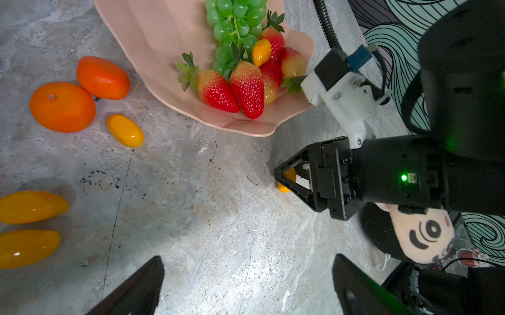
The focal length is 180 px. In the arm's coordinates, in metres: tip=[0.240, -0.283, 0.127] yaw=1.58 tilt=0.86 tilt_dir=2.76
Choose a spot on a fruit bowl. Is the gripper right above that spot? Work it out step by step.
Fruit bowl: pixel (158, 30)
Going straight down, the gripper lands at: (203, 242)
Gap right in the image ~ -0.073 m
Gap up in the image ~ 0.225 m
Image right, in the arm's axes = (cos(yaw), sin(yaw)) = (cos(1.58), sin(1.58)) = (-0.009, 1.000)
Image up, in the arm's axes = (-sin(yaw), cos(yaw)) = (-1.000, -0.009)
Move = gap right * image right + gap up * image up = -0.073 * (-0.009, 1.000) + 0.225 * (-1.000, -0.009) = (-0.224, -0.075) m
Target = tip + move = (0.240, -0.283) + (-0.224, -0.075) = (0.016, -0.358) m
Length of the move = sqrt((-0.224)**2 + (-0.075)**2) = 0.236 m
Lined up (within 0.02 m)? 0.236 >= 0.02, so no
